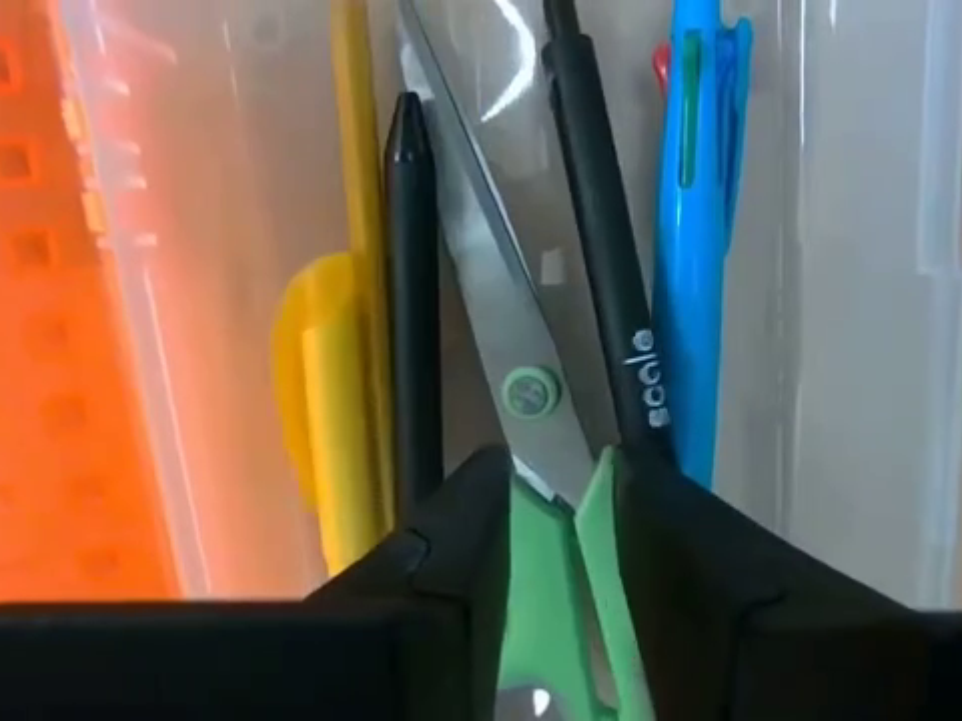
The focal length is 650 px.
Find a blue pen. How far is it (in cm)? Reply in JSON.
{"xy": [704, 121], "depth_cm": 11.7}
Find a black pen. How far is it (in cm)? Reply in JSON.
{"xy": [634, 367], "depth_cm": 11.4}
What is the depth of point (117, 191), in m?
0.12
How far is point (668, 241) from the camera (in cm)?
12.2
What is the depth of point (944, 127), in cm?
13.7
